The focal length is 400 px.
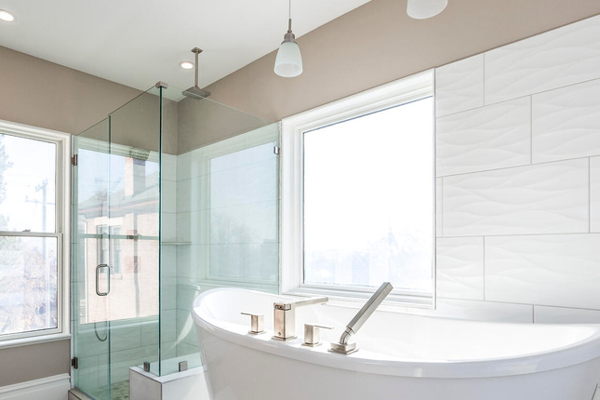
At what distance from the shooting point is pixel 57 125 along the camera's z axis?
2949mm

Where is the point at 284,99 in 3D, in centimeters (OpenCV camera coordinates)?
(-13, -69, 291)

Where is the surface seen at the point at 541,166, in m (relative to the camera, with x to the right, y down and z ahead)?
(1.00, -0.13, 1.81)

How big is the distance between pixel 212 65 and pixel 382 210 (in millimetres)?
1770

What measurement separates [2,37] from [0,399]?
241 cm

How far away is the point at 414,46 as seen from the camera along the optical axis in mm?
2287

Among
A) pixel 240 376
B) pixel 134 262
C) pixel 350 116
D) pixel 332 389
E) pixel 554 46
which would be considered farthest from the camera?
pixel 350 116

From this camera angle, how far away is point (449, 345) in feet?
5.56

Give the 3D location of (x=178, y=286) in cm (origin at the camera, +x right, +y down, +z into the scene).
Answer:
(-68, 49, 211)

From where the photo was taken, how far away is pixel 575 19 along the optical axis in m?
1.82

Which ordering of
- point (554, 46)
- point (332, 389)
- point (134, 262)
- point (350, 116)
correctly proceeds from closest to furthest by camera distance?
1. point (332, 389)
2. point (554, 46)
3. point (134, 262)
4. point (350, 116)

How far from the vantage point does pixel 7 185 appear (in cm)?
264

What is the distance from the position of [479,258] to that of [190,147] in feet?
5.27

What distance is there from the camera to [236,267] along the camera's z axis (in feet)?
8.24

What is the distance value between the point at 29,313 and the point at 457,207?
2.88 meters

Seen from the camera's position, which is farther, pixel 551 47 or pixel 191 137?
pixel 191 137

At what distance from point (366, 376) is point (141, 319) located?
159 centimetres

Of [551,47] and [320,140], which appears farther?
[320,140]

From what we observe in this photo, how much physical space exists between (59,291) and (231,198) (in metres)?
1.57

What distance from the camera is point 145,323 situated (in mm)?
2098

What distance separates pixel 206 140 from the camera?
94.9 inches

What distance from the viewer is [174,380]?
75.5 inches

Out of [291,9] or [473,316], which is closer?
[473,316]
